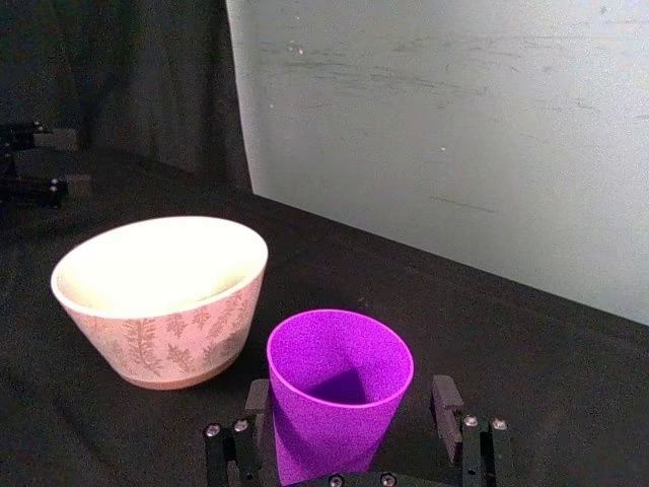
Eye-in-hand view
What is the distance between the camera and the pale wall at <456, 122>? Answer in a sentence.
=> The camera is 670mm from the pale wall at <456, 122>.
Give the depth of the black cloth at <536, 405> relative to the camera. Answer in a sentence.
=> It's roughly 280mm from the lens.
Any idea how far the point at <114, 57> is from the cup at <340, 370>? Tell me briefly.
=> approx 880mm
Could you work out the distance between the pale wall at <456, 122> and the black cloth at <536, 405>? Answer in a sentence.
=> My estimate is 509mm.
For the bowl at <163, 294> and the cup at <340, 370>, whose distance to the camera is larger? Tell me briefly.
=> The bowl, by depth.
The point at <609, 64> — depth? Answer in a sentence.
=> Its depth is about 523mm.
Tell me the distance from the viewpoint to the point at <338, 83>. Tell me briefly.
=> Roughly 780mm.
